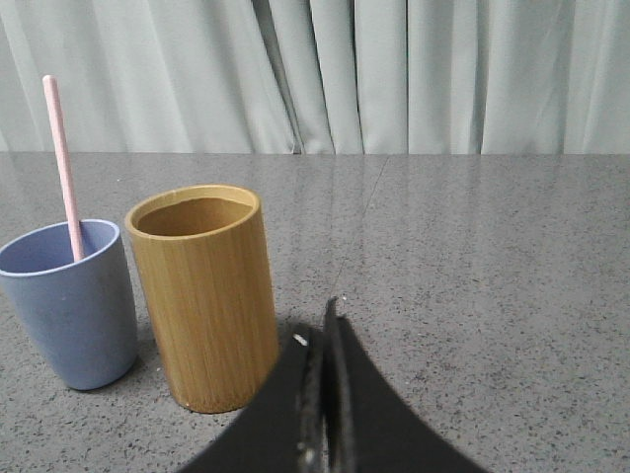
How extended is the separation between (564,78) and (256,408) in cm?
73.7

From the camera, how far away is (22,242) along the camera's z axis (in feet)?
1.121

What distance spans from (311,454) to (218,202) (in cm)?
28.1

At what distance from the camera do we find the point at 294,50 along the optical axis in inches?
28.83

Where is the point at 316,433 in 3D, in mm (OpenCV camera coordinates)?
(0, 33, 82)

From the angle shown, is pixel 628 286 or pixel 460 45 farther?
pixel 460 45

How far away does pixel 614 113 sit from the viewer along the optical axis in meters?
0.673

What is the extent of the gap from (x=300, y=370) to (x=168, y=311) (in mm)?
219

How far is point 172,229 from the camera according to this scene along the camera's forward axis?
1.093ft

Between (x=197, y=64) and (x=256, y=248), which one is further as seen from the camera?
(x=197, y=64)

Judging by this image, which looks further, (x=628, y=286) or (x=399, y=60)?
(x=399, y=60)

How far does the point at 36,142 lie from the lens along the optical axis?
0.954 metres

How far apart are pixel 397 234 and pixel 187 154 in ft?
1.574

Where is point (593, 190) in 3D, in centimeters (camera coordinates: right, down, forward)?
(33.6, -5.6, 59.3)

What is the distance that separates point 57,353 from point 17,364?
8.4 centimetres

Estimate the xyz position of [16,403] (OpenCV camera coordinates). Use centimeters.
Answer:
(-21.0, 11.7, 34.6)

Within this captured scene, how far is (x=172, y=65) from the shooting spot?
799 mm

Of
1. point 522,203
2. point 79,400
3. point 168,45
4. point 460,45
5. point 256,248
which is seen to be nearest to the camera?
point 256,248

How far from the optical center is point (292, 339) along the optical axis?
0.338 ft

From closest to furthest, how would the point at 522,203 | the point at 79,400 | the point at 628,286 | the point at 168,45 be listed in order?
the point at 79,400 → the point at 628,286 → the point at 522,203 → the point at 168,45

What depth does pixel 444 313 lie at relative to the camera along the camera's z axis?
40.0 cm

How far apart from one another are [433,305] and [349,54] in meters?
0.464

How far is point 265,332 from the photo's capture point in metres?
0.319
